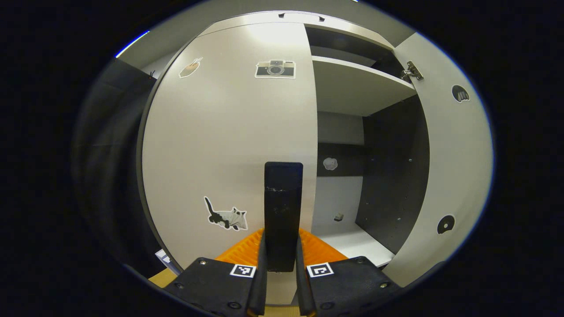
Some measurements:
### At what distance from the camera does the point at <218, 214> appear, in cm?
14.5

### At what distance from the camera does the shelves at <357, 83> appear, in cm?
20.8

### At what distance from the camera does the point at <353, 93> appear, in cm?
25.2

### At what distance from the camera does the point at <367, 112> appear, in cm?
35.2

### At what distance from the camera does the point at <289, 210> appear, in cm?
10.9

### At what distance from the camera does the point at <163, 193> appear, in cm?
14.3

